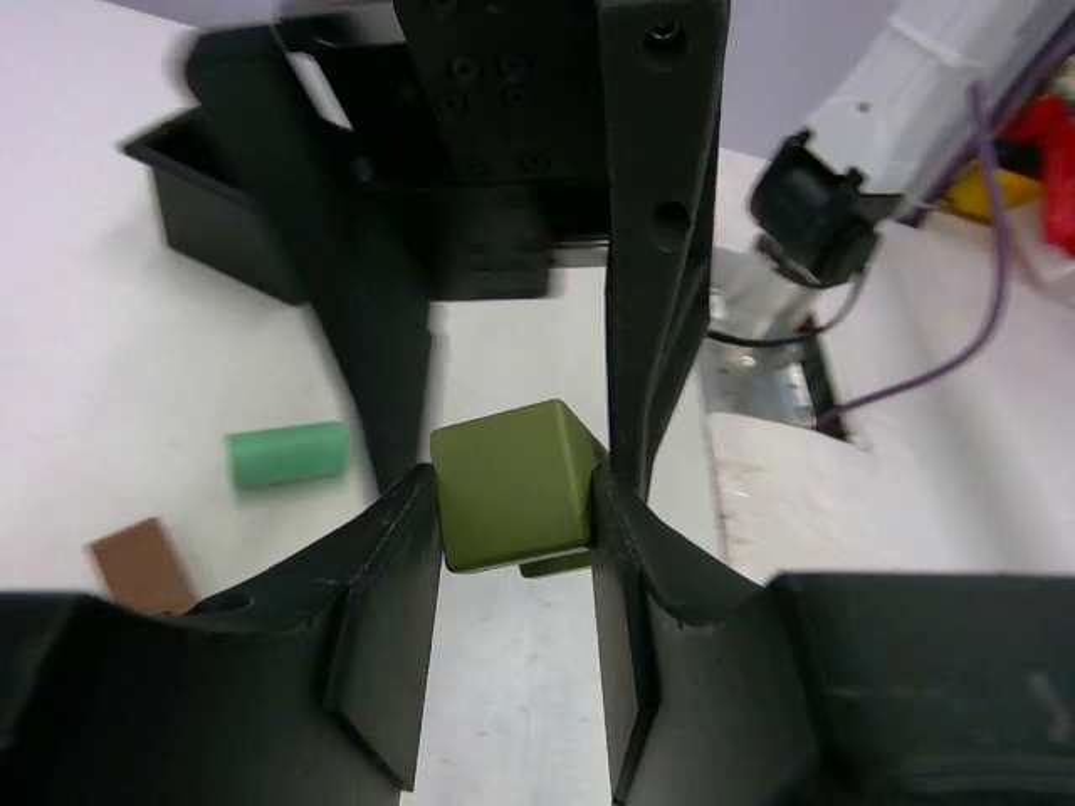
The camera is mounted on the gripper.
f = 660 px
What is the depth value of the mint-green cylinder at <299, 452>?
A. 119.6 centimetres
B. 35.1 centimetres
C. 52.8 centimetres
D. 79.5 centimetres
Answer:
B.
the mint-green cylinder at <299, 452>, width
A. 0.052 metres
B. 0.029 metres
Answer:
B.
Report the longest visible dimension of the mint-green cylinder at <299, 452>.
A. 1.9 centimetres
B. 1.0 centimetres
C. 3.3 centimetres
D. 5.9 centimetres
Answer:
D.
